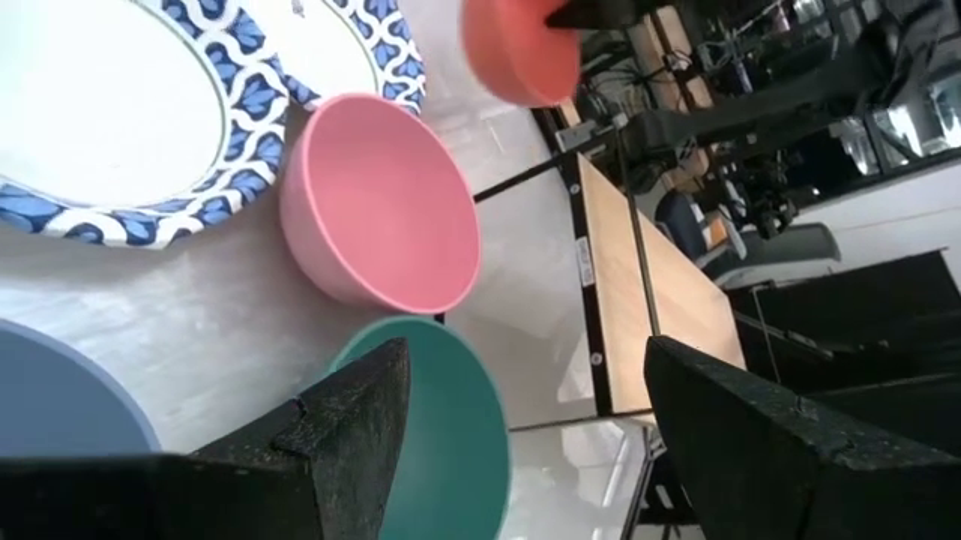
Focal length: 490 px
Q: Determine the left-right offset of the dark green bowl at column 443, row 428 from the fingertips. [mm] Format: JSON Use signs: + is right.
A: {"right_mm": -41}
